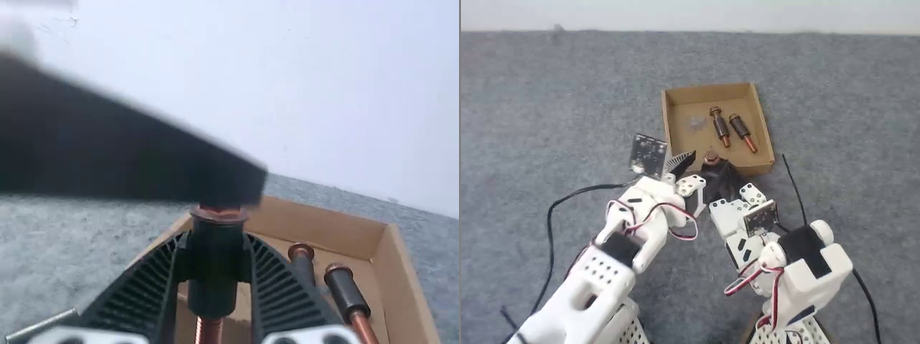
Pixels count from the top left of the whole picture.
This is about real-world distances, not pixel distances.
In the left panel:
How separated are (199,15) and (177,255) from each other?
1.330ft

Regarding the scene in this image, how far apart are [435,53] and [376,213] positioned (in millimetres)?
182

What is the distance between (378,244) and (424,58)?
0.212m

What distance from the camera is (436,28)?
332 millimetres

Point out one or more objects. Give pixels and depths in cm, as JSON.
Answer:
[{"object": "black sleeve", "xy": [212, 268], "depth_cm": 11.4}]

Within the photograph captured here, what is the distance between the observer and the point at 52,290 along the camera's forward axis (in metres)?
0.234

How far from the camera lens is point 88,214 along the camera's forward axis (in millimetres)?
338

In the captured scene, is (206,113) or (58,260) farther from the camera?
(206,113)

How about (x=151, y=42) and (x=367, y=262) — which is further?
(x=151, y=42)

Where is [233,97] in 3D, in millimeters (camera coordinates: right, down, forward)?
(11, -103, 461)

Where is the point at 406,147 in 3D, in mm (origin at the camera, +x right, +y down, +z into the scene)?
(212, -27, 384)

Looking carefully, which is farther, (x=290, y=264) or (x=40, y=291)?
(x=40, y=291)

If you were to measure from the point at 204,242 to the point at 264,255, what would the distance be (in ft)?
0.072

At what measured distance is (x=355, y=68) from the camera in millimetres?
381

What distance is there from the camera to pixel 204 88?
47.7 centimetres

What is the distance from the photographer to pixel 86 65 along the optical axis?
559 millimetres

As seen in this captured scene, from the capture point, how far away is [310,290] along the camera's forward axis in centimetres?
8.9

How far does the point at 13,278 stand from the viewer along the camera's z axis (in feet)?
0.806
